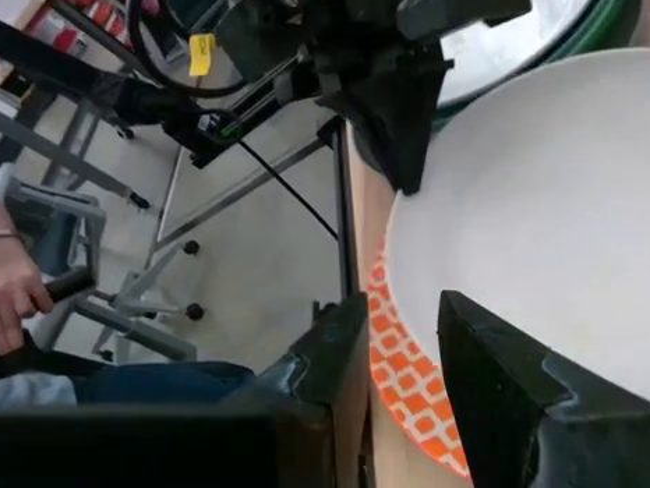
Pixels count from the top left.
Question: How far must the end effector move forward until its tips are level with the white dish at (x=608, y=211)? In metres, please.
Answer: around 0.134 metres

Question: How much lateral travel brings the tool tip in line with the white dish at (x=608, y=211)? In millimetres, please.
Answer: right: 120 millimetres

